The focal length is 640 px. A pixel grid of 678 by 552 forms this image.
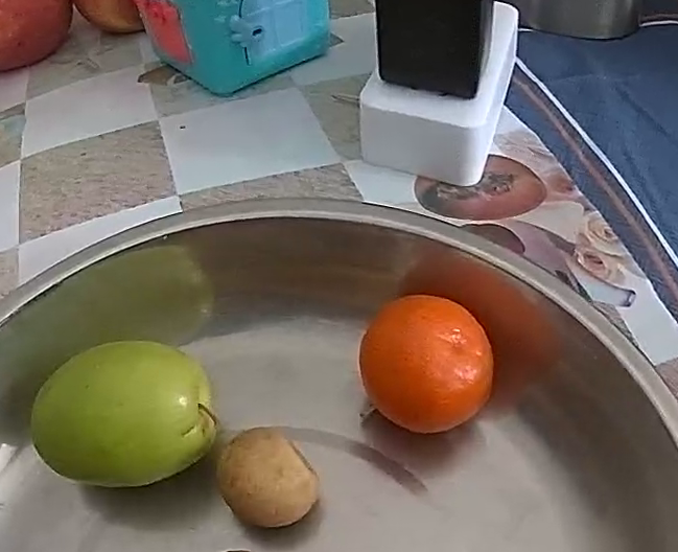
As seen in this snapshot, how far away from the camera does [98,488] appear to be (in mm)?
168

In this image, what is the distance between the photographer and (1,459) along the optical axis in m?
0.166

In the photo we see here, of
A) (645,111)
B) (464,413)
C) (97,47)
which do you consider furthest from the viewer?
(97,47)

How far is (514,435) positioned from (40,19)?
327 millimetres

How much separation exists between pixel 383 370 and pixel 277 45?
0.605ft

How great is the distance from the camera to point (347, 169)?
0.836 ft

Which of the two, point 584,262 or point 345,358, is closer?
point 345,358

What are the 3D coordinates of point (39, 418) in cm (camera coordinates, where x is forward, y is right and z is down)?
(15.5, -8.0, 3.6)

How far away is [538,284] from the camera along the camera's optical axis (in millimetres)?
172

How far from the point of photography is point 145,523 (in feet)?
0.531

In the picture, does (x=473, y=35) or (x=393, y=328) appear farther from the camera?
(x=473, y=35)

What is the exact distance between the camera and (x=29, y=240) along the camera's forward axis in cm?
23.4

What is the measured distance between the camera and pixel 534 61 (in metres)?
0.311

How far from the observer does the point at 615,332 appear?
161 mm

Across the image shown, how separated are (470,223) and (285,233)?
7.7cm

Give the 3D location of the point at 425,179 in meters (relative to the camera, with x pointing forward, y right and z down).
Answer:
(0.251, 0.035, -0.039)

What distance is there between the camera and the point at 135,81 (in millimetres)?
310

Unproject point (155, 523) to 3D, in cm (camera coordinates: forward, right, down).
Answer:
(16.2, -5.0, 6.8)

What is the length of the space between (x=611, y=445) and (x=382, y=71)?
15.4 centimetres

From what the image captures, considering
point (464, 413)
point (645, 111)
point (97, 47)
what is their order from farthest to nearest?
point (97, 47) > point (645, 111) > point (464, 413)

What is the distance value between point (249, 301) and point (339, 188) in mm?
71

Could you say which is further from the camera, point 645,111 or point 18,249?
point 645,111
